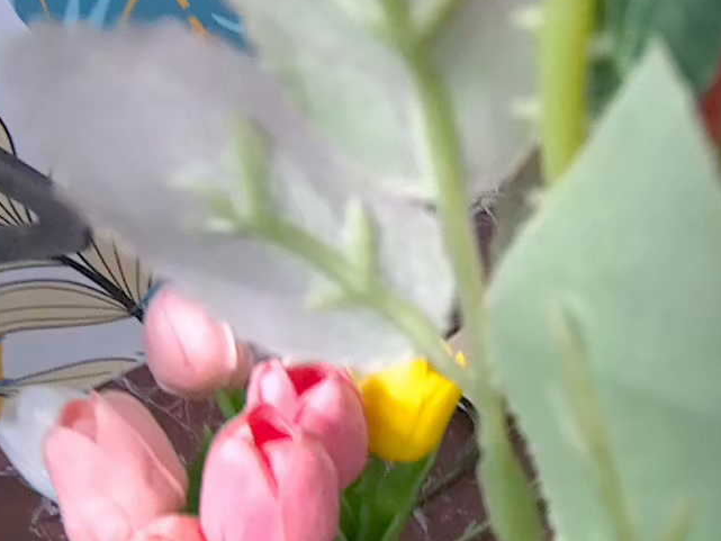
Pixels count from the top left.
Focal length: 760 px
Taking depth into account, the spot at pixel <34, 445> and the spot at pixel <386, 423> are 0.106m apart.
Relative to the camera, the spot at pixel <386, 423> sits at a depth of 0.270m.
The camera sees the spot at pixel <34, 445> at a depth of 0.276m.
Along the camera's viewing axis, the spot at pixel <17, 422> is 0.286m out.
